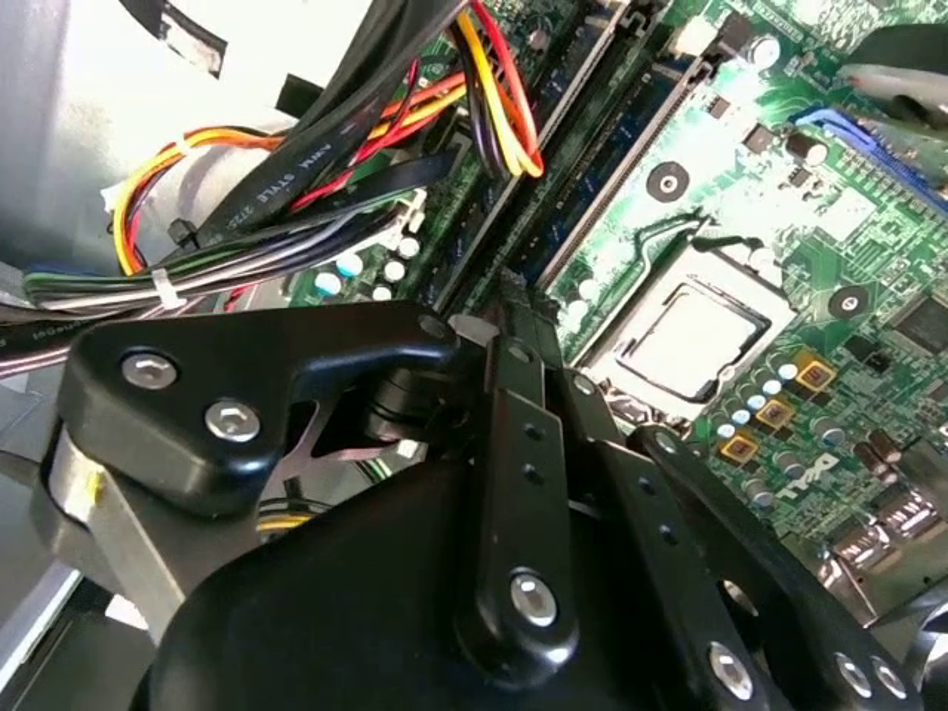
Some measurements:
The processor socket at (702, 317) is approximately 5.4cm in width.
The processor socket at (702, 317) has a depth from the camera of 18.4cm.
